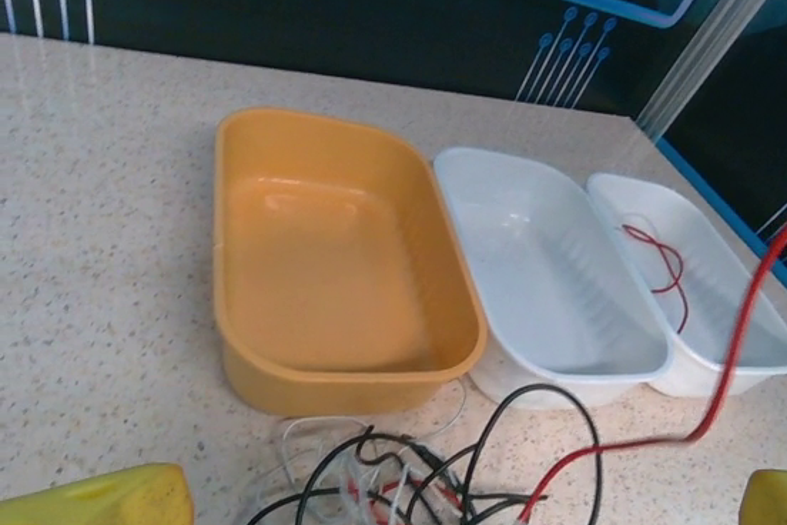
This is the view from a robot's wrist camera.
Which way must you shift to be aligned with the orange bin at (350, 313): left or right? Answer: left
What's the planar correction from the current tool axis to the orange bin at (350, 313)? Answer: left 8.3 cm; down 12.2 cm
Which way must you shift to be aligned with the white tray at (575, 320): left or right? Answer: right
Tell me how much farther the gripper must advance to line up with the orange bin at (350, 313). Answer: ~28.4 cm
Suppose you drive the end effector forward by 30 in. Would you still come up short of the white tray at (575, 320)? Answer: nope
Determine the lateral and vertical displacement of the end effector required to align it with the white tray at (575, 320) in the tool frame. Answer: right 9.9 cm; down 17.4 cm
